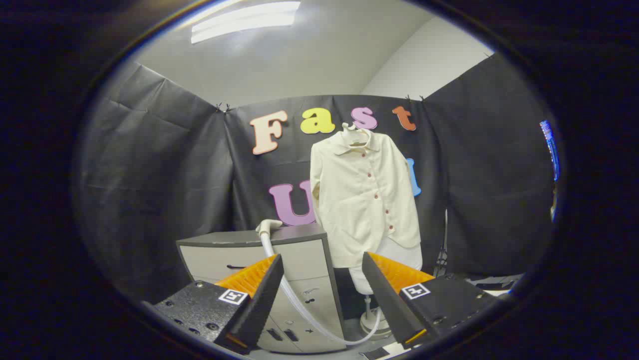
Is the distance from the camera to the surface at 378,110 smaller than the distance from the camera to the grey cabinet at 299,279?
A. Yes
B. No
B
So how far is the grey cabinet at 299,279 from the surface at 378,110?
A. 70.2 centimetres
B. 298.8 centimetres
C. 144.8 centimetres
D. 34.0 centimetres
C
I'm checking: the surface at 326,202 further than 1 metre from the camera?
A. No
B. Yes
A
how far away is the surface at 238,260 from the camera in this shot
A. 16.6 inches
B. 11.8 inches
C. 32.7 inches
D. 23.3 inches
A
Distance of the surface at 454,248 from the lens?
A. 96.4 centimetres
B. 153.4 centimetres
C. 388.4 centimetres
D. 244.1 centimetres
A
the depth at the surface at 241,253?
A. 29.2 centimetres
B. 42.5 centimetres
B
